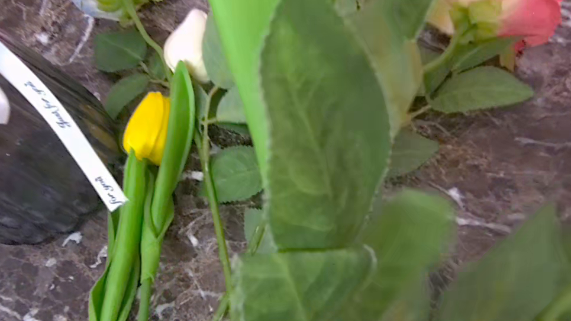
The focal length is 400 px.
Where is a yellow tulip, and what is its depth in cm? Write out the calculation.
Position in the image: (143, 139)
Edges: (139, 158), (155, 92)
Span in pixels = sqrt((155 - 139)^2 + (158 - 92)^2) = 68 px
True span ≈ 4.3 cm
Distance = focal length * true span / span in pixels = 400 * 4.3 / 68 = 25.3 cm
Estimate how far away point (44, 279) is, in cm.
25.7
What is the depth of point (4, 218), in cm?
22.2
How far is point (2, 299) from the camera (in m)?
0.254
